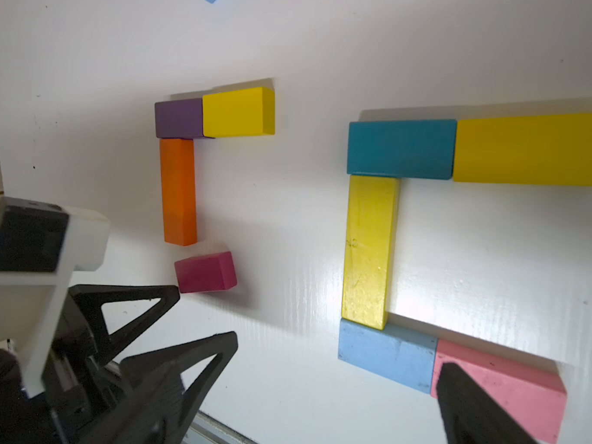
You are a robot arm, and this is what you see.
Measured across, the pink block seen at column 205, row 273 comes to 29 mm.
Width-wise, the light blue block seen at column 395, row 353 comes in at 31 mm.
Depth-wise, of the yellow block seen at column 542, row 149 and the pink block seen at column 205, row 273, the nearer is the yellow block.
